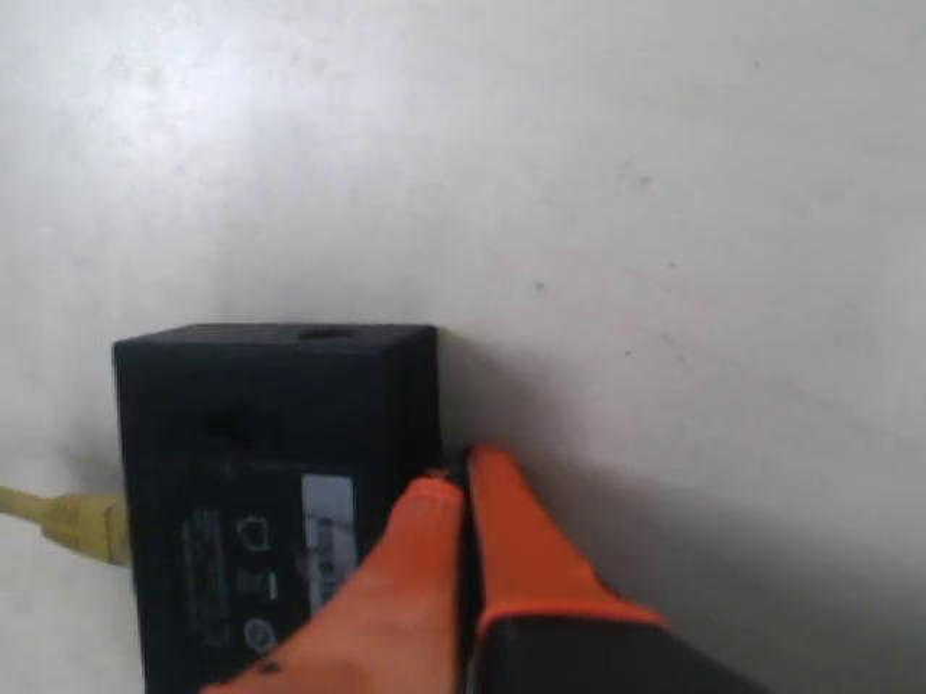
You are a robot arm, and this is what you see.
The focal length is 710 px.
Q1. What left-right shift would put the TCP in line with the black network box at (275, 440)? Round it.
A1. Left: 3 cm.

